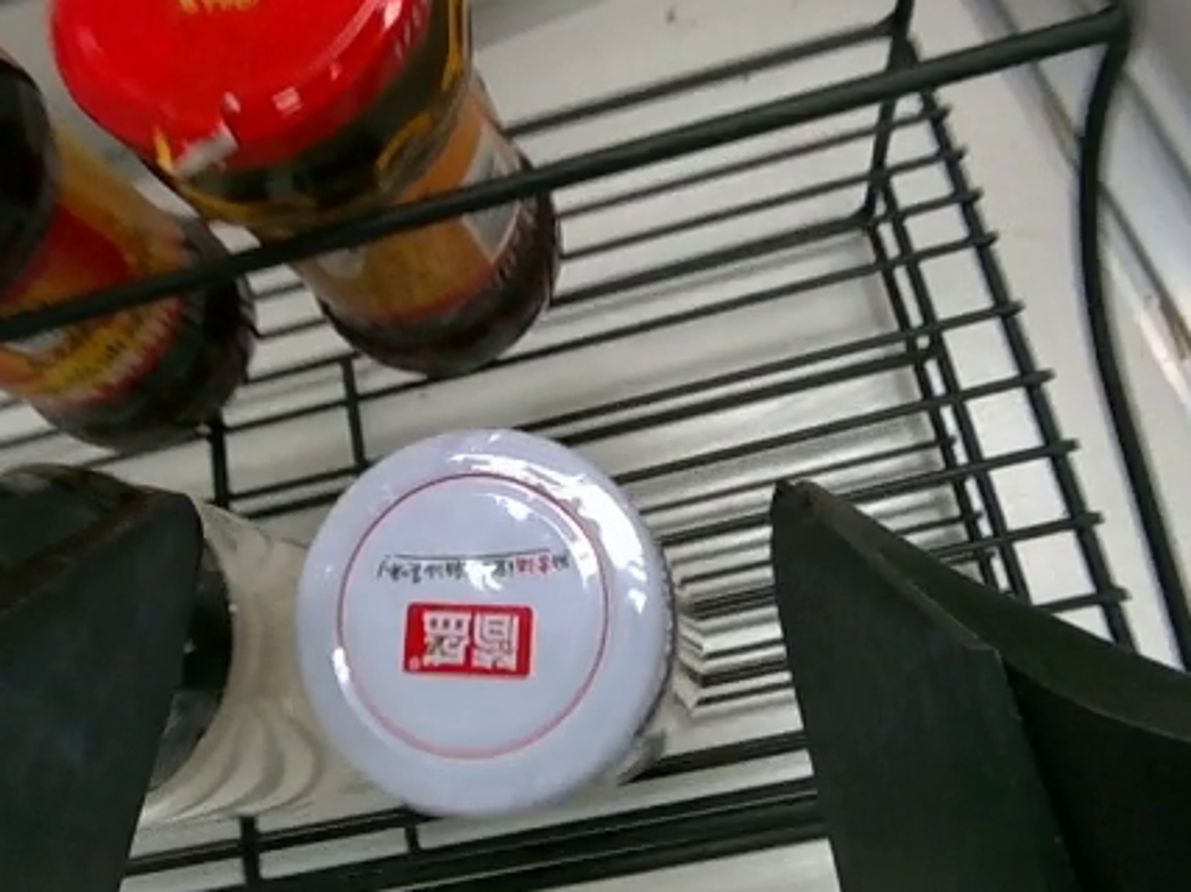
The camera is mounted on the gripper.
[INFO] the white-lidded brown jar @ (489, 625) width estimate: 6.1 cm.
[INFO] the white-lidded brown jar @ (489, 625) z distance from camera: 17.2 cm.
